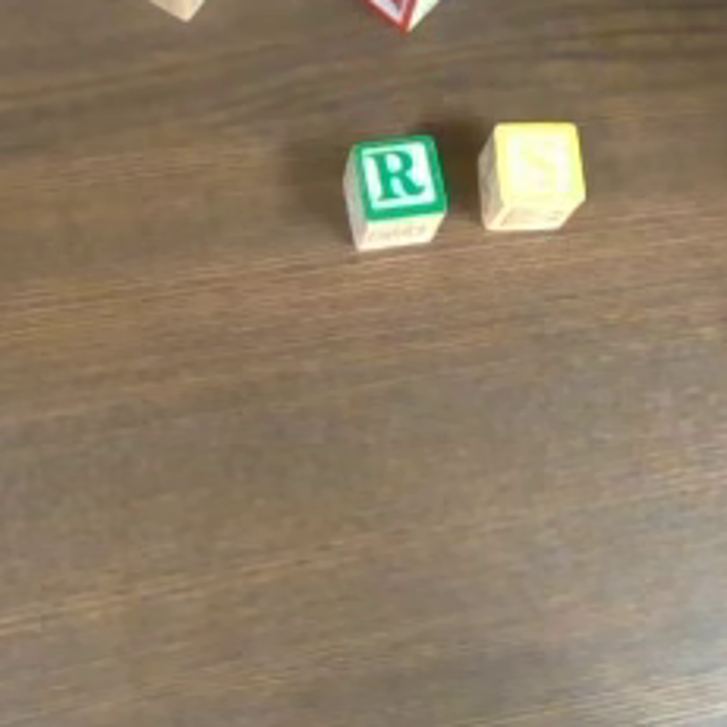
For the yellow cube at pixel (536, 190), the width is 3.5 cm.
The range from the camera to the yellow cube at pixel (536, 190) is 36.3 cm.
